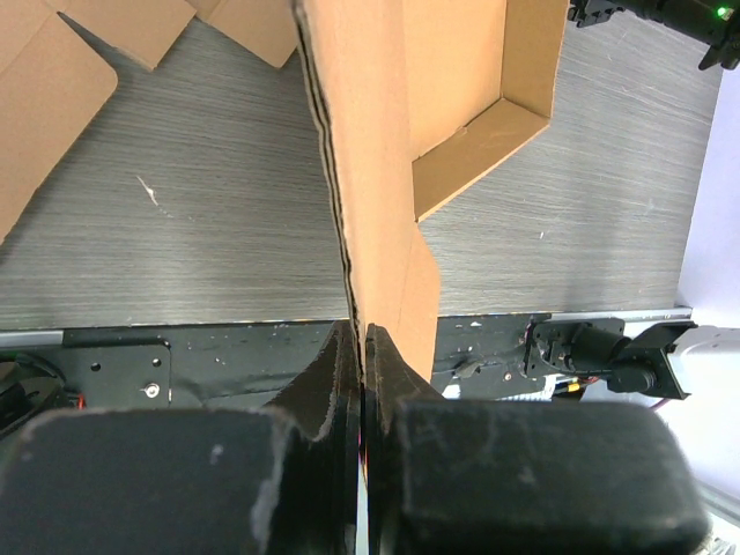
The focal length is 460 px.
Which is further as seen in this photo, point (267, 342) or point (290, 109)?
point (267, 342)

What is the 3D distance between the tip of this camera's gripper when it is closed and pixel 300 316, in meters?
0.259

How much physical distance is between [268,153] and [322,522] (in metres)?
0.336

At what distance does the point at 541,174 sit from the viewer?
52.1 centimetres

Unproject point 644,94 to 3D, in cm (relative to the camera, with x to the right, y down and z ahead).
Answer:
(36.0, -24.5, 59.1)

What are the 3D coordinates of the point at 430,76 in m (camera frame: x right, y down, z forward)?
(0.052, -0.177, 0.395)

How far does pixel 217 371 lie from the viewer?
14.59 inches

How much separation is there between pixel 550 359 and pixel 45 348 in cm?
52.9

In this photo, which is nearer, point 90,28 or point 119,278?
point 90,28

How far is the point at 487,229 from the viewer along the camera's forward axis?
1.620ft

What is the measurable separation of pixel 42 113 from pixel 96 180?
4.9cm

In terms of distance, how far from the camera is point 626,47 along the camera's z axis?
555 millimetres

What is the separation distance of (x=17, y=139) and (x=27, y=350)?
13.9 cm

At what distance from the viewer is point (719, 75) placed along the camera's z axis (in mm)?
677

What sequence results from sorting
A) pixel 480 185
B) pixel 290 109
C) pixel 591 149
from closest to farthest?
pixel 290 109 → pixel 480 185 → pixel 591 149

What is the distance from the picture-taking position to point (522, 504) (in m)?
0.030

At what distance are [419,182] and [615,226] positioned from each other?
0.359m

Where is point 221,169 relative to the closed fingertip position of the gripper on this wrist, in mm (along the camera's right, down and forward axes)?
(-111, -103, 196)

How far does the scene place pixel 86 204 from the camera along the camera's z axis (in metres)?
0.306

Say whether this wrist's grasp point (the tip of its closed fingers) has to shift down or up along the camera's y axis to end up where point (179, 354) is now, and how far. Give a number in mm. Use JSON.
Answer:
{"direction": "down", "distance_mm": 40}

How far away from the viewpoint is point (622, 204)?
61.2 cm

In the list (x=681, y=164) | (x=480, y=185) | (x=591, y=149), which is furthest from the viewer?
(x=681, y=164)

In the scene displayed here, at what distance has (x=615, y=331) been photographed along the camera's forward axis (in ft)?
2.108

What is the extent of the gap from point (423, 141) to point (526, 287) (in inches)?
9.08

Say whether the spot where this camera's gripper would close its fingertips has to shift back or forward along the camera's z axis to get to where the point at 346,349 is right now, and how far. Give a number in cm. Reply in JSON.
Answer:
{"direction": "back", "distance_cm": 3.4}

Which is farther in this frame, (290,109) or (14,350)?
(290,109)

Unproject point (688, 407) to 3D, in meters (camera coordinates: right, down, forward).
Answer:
(0.553, 0.222, 0.782)
